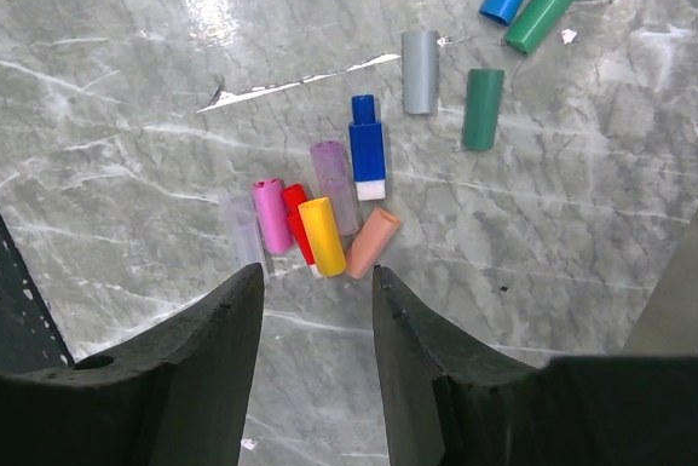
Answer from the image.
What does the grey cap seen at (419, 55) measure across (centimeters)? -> Close to 1.4 centimeters.
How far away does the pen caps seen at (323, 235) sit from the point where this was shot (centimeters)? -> I'd say 19.0 centimeters.
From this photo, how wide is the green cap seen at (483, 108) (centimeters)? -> Best guess: 1.2 centimeters.
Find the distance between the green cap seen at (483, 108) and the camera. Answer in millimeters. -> About 182 millimeters from the camera.
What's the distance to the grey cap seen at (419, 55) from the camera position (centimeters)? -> Depth: 17.6 centimeters.
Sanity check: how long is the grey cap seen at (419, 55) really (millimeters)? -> 30 millimeters.
